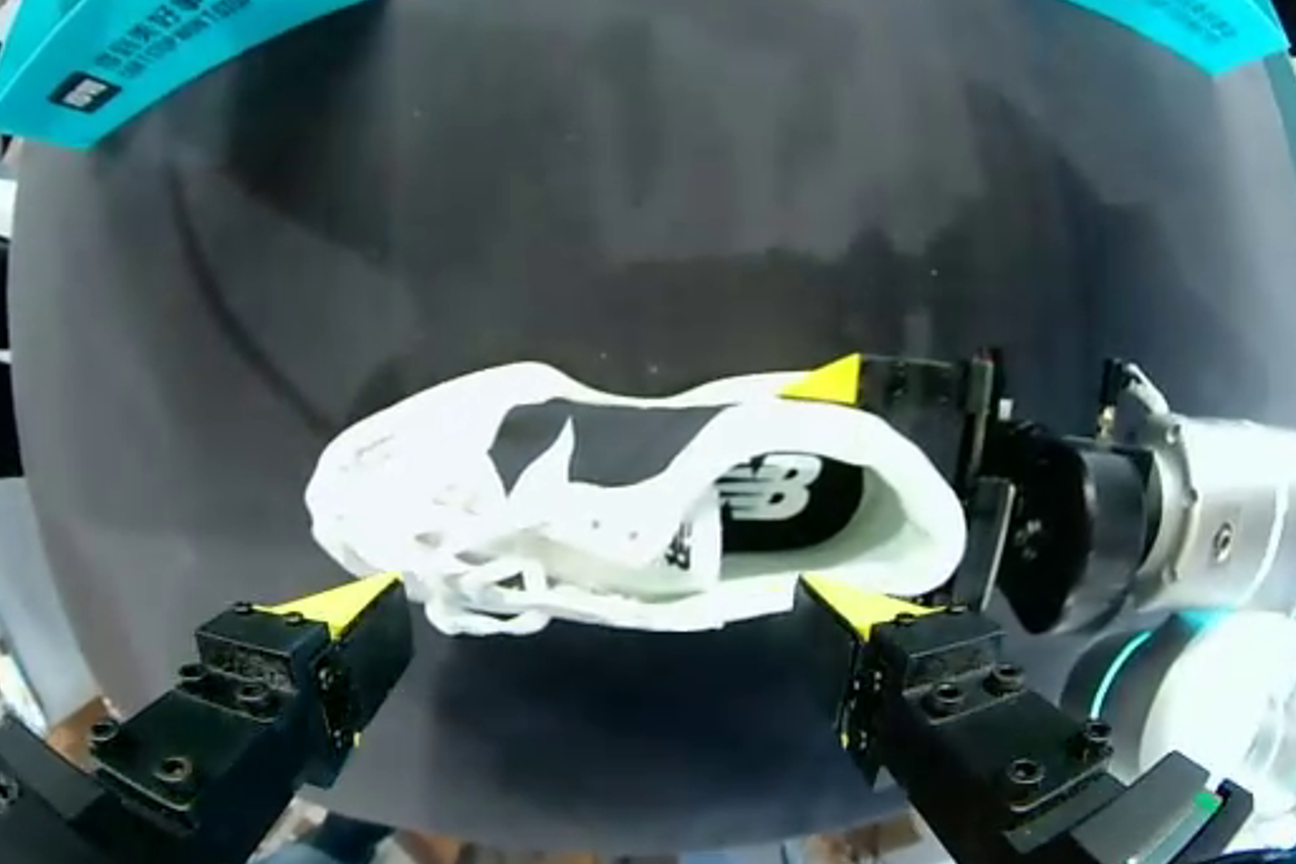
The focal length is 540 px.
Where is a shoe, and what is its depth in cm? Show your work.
Pixel: (531, 496)
Endpoints: (635, 400), (635, 627)
Size in the image = 627 − 400 = 227 px
Physical size ≈ 8.6 cm
Depth = focal length × physical size ÷ size in the image = 540 × 8.6 ÷ 227 = 20.5 cm
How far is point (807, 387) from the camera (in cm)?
21.6
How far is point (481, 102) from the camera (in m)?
0.259
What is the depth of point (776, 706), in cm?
28.0
